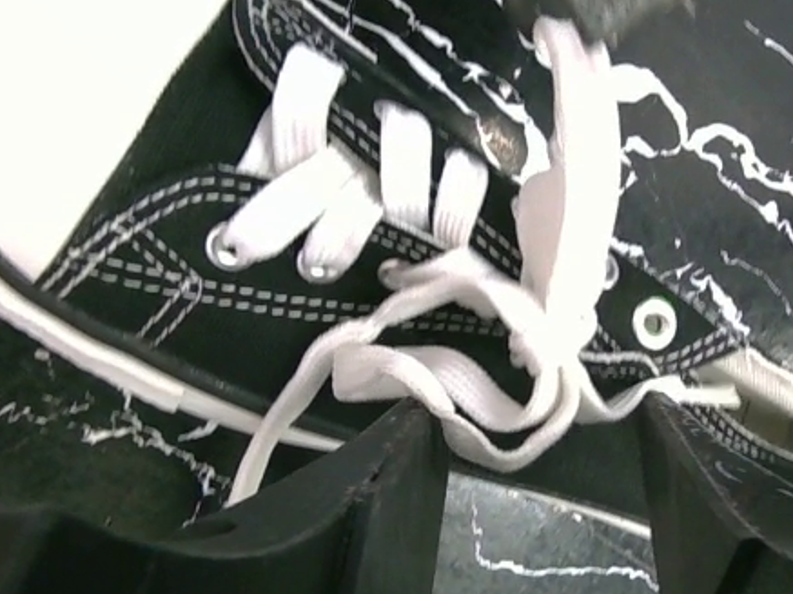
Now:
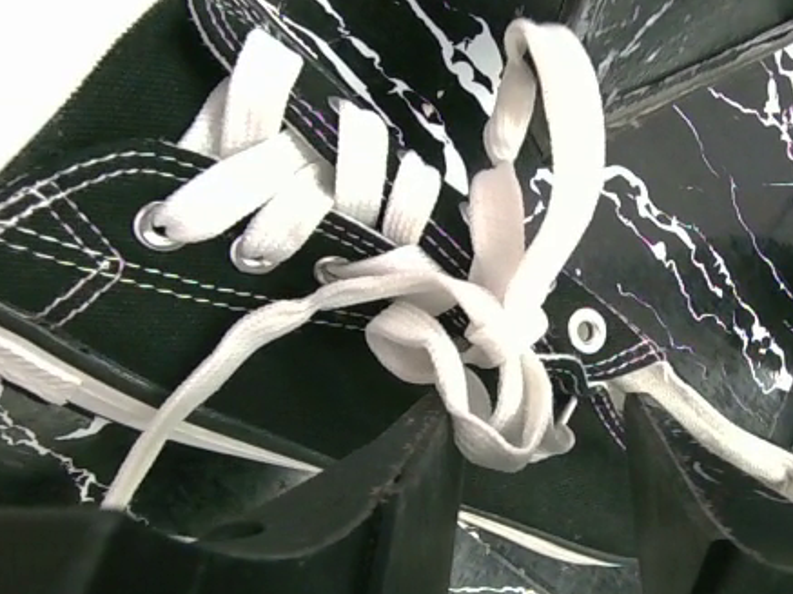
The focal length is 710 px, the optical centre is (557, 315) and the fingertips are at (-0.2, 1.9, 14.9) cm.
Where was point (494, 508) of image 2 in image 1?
[587, 495]
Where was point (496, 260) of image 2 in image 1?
[540, 261]
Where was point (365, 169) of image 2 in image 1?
[409, 175]
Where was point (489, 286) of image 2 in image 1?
[536, 287]
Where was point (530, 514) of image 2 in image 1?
[624, 501]
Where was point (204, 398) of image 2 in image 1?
[304, 406]
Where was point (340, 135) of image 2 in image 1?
[381, 142]
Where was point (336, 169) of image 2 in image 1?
[380, 178]
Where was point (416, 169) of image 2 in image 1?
[462, 169]
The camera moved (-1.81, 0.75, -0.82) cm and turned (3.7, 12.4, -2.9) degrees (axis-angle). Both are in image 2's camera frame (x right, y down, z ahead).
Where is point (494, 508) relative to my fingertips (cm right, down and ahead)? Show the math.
In image 1: (587, 495)
Lens distortion: small
Corrected for the turn = (587, 495) rotated by (-3.7, -12.4, 2.9) degrees = (420, 546)
Parallax in x = 420 - 494 = -74 px
Pixels from centre = 420 - 557 = -137 px
Depth = (focal length · move right - pixels from centre · move ahead) / parallax = (710 · (-1.81) - (-137) · (-0.82)) / (-74) = (-1285.1 - 112.34) / (-74) = -1397.44 / (-74) = 18.9 cm
Right of the camera = (x - centre x) · depth / focal length = (494 - 557) · 18.9 / 710 = -1.7 cm
Down from the camera = (y - centre y) · depth / focal length = (508 - 315) · 18.9 / 710 = 5.1 cm
Offset = (right, down, depth) - fingertips = (-1.7, 5.1, 18.9) - (-0.2, 1.9, 14.9) = (-1.5, 3.2, 4.0) cm
Between the fingers? no
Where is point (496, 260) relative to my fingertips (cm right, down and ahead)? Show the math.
In image 1: (540, 261)
Lens distortion: small
Corrected for the turn = (540, 261) rotated by (-3.7, -12.4, 2.9) degrees = (385, 301)
Parallax in x = 385 - 496 = -111 px
Pixels from centre = 385 - 557 = -172 px
Depth = (focal length · move right - pixels from centre · move ahead) / parallax = (710 · (-1.81) - (-172) · (-0.82)) / (-111) = (-1285.1 - 141.04) / (-111) = -1426.14 / (-111) = 12.8 cm
Right of the camera = (x - centre x) · depth / focal length = (496 - 557) · 12.8 / 710 = -1.1 cm
Down from the camera = (y - centre y) · depth / focal length = (260 - 315) · 12.8 / 710 = -1.0 cm
Offset = (right, down, depth) - fingertips = (-1.1, -1.0, 12.8) - (-0.2, 1.9, 14.9) = (-0.9, -2.9, -2.1) cm
Between the fingers? no
